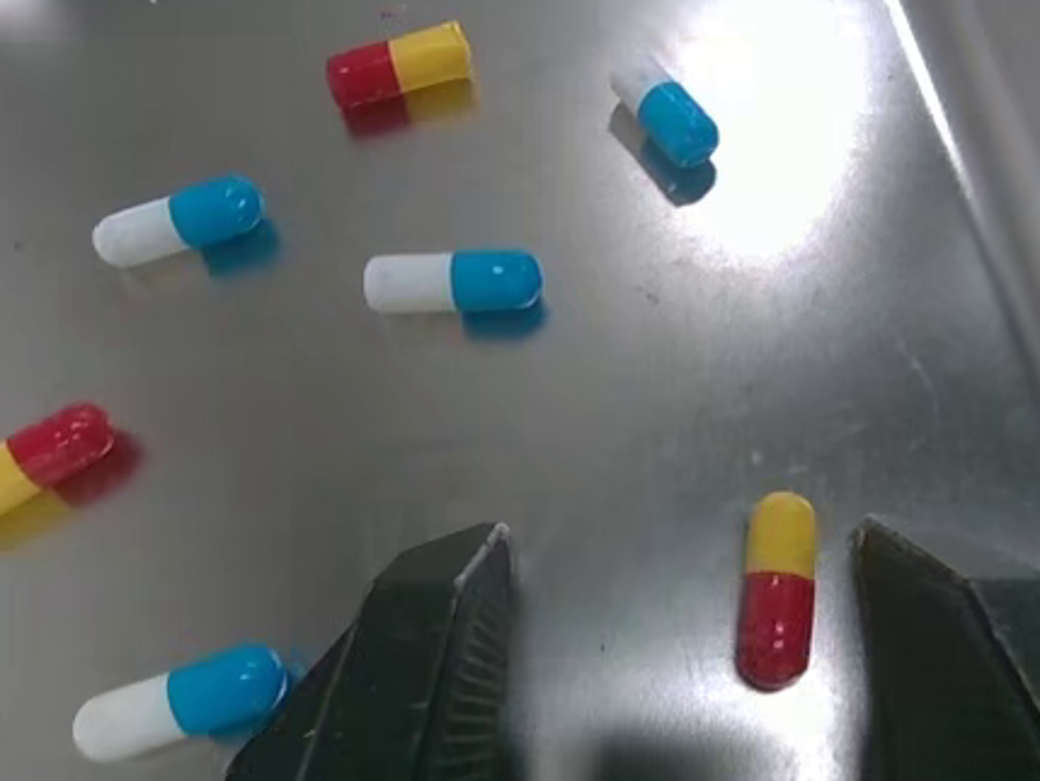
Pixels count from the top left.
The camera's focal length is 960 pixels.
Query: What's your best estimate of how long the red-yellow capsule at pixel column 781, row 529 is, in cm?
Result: 2.1 centimeters
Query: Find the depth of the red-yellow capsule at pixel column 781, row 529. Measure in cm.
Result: 10.0 centimeters
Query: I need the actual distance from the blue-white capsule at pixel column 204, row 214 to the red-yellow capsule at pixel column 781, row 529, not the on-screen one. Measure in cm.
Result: 8.5 centimeters
